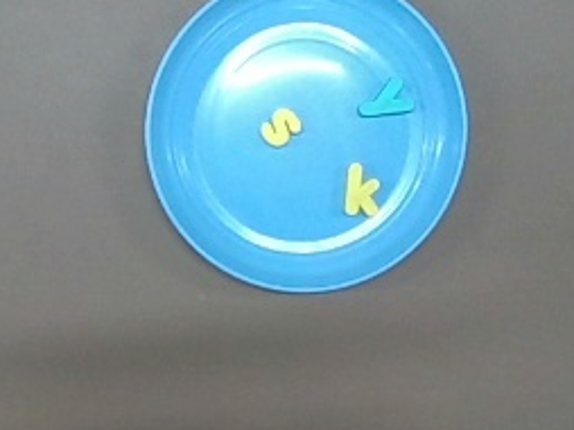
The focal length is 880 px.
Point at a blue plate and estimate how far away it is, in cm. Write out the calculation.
Position in the image: (310, 109)
Edges: (192, 244), (421, 16)
Size in pixels = √((421 − 192)² + (244 − 16)²) = 323 px
Actual size ≈ 19.7 cm
Distance from the camera = focal length × actual size ÷ size in pixels = 880 × 19.7 ÷ 323 = 53.7 cm
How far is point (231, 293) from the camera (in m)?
0.57
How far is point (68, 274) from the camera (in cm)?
57.1
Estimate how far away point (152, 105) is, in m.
0.53
